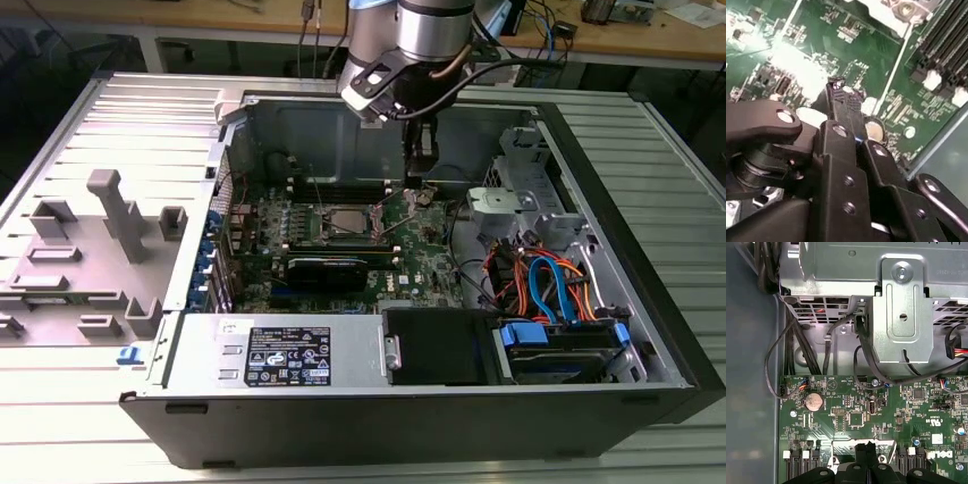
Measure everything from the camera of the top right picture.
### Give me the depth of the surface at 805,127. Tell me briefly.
That's 0.129 m.

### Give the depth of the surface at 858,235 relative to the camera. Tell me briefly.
Its depth is about 0.078 m.

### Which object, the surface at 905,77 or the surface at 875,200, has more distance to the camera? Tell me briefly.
The farther one is the surface at 905,77.

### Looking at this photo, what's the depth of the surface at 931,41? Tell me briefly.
0.215 m from the camera.

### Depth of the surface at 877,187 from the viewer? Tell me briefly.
Looks like 0.112 m.

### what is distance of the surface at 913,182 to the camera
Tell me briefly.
Looks like 0.129 m.

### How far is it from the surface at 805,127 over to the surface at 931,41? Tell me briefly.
Just about 0.117 m.

